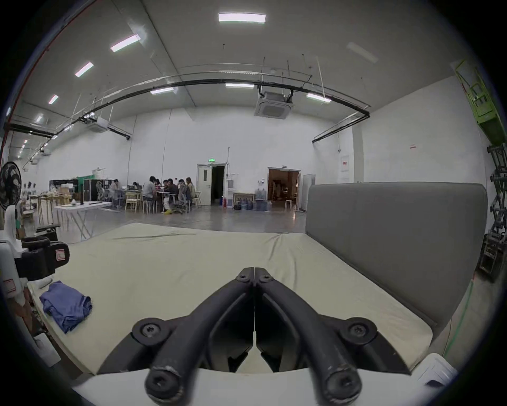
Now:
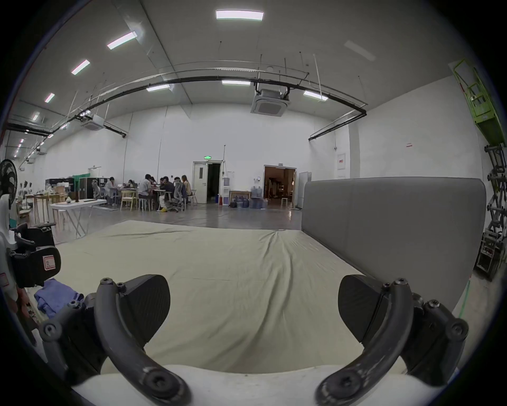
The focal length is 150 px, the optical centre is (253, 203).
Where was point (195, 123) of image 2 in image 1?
[199, 125]
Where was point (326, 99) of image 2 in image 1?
[329, 101]
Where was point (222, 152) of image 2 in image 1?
[226, 154]
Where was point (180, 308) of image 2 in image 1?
[187, 311]
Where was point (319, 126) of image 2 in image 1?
[322, 128]
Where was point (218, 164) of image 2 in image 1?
[222, 166]
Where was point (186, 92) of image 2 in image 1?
[190, 95]
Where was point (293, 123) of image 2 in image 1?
[296, 125]
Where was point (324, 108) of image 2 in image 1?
[327, 110]
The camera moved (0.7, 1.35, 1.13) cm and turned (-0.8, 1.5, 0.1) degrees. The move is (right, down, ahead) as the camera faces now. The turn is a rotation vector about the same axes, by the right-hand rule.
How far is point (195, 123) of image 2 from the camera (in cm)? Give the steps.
Match in image 1: (199, 125)
Lens distortion: too large to triangulate
Depth by eye: about 639.0 cm
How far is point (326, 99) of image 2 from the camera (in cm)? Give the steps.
Match in image 1: (329, 101)
Lens distortion: too large to triangulate
Depth by eye: about 498.9 cm
